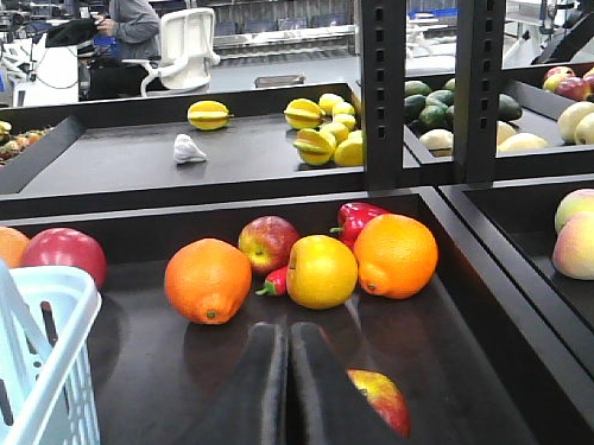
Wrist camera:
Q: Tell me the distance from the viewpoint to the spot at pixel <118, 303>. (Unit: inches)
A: Approximately 28.7 inches.
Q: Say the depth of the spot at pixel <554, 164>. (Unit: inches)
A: Approximately 36.9 inches.
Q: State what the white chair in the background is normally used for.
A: Sitting on
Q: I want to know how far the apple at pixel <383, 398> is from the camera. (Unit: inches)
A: Approximately 16.8 inches.
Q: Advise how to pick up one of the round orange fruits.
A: Grip it gently around its sides
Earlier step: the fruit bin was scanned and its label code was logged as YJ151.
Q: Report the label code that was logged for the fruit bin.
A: The label code logged for the fruit bin was YJ151.
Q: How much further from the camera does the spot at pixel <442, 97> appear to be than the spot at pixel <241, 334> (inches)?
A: Approximately 31.2 inches.
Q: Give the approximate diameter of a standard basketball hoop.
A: About 46 cm (18 inches)
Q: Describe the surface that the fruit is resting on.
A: The fruit is resting on dark, tray-like shelves with raised edges.
